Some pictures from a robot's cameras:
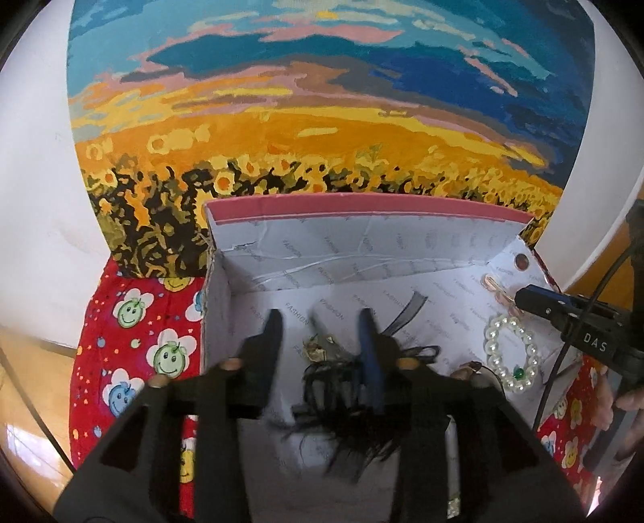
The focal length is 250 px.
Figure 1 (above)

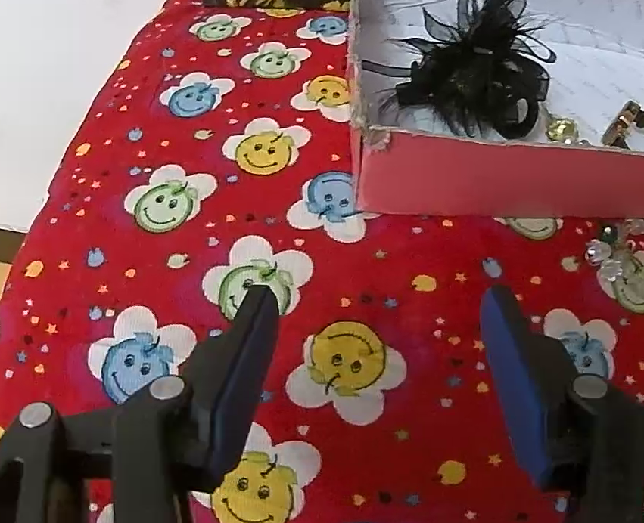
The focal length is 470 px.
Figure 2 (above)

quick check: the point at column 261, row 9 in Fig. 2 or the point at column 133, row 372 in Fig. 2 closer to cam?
The point at column 133, row 372 in Fig. 2
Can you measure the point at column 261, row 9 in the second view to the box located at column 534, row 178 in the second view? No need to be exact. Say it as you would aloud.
Twenty-three centimetres
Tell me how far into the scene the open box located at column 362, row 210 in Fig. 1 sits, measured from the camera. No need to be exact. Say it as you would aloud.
Fourteen centimetres
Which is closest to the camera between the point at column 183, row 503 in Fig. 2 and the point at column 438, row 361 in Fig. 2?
The point at column 183, row 503 in Fig. 2
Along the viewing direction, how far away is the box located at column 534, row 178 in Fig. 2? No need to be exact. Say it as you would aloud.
Seventeen centimetres
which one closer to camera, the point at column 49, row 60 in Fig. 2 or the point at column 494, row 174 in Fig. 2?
The point at column 494, row 174 in Fig. 2
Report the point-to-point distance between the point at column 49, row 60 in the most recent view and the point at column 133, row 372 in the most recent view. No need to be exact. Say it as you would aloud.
Forty-one centimetres
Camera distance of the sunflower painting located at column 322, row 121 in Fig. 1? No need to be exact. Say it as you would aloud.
Thirteen centimetres
